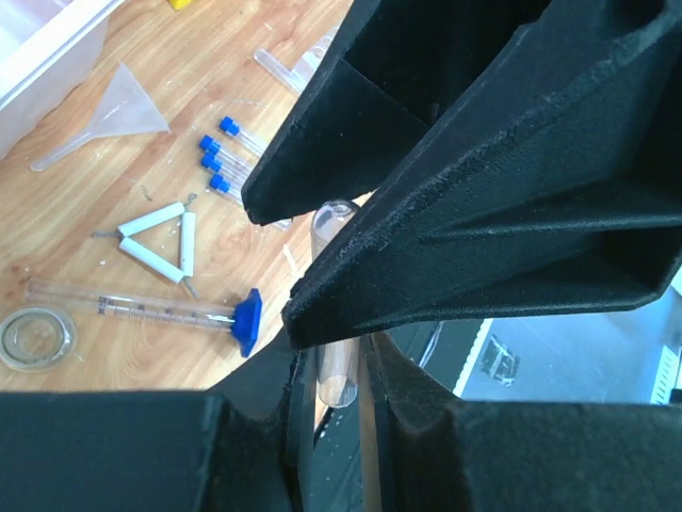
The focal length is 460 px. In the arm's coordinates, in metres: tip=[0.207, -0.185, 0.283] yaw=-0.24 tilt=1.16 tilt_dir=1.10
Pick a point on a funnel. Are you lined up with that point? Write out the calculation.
Funnel: pixel (127, 114)
Where the gripper would land, going straight down: (338, 318)
Error right in the image ~ -0.074 m
Error up in the image ~ 0.185 m
Image right, in the arm's axes = (cos(yaw), sin(yaw)) = (cos(-0.24), sin(-0.24)) = (0.971, -0.238)
Image up, in the arm's axes = (-sin(yaw), cos(yaw)) = (0.238, 0.971)
Move = error right * image right + error up * image up = -0.074 * (0.971, -0.238) + 0.185 * (0.238, 0.971) = (-0.028, 0.197) m
Goal = tip + move = (0.207, -0.185) + (-0.028, 0.197) = (0.179, 0.012) m
Distance to move = sqrt((-0.028)**2 + 0.197**2) = 0.199 m
Lined up (within 0.02 m)? 0.199 >= 0.02, so no
